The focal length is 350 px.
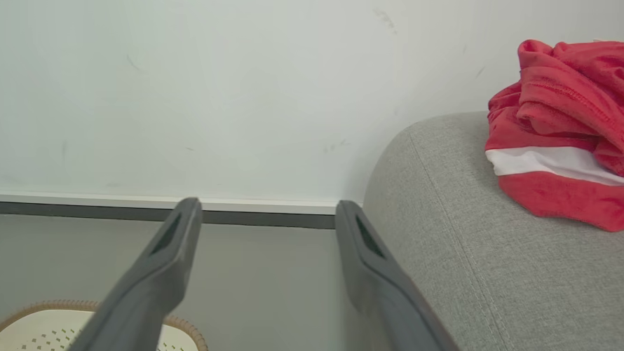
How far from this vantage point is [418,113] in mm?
620

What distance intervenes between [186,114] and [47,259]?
0.442 metres

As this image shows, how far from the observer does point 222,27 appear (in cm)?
54.3

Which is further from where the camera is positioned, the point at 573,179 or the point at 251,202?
the point at 251,202

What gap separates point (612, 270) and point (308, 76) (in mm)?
468

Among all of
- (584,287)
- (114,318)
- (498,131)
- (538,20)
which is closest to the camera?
(114,318)

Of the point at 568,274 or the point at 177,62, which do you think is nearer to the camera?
the point at 568,274

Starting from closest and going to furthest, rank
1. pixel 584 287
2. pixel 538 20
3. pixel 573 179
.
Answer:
pixel 584 287 → pixel 573 179 → pixel 538 20

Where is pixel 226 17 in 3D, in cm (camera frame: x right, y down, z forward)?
(-13.8, -25.1, 53.5)

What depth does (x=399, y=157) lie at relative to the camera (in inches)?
17.31

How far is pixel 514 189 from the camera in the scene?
29.8 cm

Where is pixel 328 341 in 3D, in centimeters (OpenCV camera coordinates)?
(2.6, 27.2, 55.2)

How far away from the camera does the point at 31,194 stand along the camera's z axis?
0.732 metres

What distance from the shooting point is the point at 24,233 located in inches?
28.05

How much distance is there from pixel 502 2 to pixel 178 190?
2.192 ft

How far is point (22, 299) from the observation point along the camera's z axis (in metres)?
0.567

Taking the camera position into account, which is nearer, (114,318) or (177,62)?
(114,318)

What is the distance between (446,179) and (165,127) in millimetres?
517

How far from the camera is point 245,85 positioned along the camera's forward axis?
0.595m

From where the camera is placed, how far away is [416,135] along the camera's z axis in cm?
44.7

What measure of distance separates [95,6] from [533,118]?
62.4 centimetres

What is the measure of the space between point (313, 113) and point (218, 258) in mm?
352

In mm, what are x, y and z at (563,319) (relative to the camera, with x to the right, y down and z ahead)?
(154, 89, 217)
